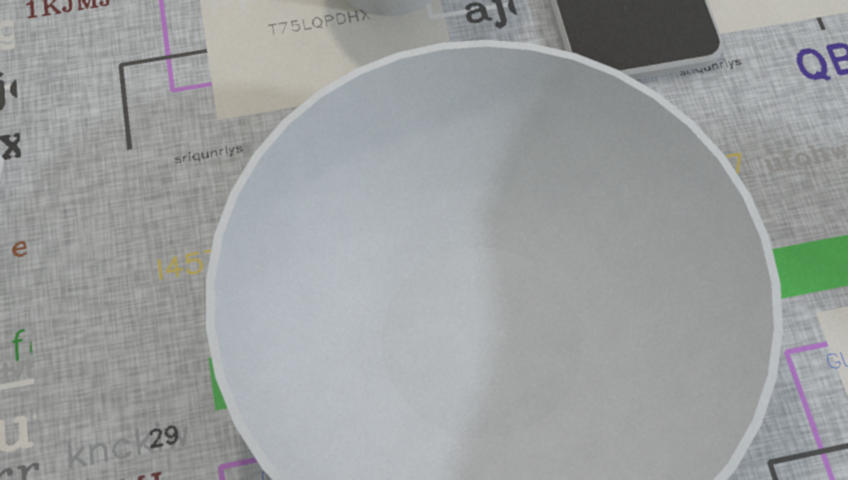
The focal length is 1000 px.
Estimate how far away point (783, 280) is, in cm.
41.4
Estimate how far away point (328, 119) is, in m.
0.376
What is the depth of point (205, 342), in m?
0.400
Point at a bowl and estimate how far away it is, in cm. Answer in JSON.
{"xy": [492, 279], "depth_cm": 40.8}
